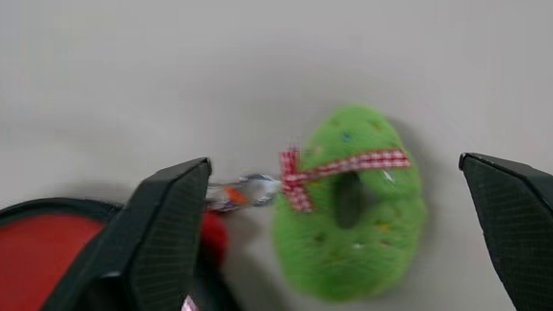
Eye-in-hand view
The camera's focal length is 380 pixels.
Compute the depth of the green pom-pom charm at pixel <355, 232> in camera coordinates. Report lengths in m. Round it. 0.14 m
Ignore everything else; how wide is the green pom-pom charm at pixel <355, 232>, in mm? 59 mm
